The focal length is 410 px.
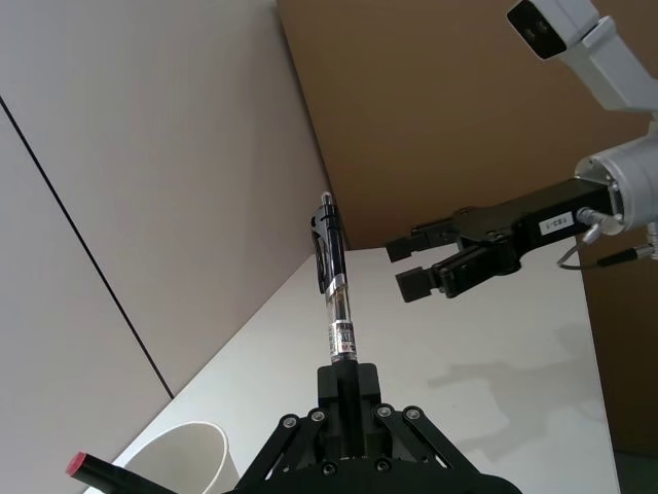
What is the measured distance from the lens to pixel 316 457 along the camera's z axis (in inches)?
5.33

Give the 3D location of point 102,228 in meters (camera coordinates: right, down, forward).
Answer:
(-0.280, -0.015, 0.494)

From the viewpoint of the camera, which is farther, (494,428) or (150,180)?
(150,180)

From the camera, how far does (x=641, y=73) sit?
0.248 m

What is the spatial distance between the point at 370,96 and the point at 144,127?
447 mm

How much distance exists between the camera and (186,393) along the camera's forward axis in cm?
56.3

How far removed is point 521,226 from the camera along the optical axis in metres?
0.262

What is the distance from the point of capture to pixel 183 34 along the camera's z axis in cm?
61.6

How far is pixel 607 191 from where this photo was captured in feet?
0.855

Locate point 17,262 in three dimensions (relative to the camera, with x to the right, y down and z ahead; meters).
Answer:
(-0.322, 0.022, 0.412)

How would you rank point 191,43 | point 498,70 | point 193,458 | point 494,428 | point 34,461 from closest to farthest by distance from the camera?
point 193,458 < point 494,428 < point 34,461 < point 191,43 < point 498,70

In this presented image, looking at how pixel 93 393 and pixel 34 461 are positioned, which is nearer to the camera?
pixel 34 461

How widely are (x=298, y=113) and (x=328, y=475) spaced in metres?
0.853

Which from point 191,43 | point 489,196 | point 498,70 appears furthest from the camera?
point 489,196

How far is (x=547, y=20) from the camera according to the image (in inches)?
9.45

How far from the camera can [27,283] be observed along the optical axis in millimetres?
419

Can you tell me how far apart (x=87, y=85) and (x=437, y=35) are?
55.6 centimetres

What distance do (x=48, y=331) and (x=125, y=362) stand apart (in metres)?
0.104

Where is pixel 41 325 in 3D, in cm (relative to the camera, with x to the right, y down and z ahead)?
(-30.9, 9.0, 42.9)

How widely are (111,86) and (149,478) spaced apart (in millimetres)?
451

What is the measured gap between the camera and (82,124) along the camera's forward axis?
47.9 cm

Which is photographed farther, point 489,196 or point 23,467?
point 489,196

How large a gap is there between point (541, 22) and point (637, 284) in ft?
2.283
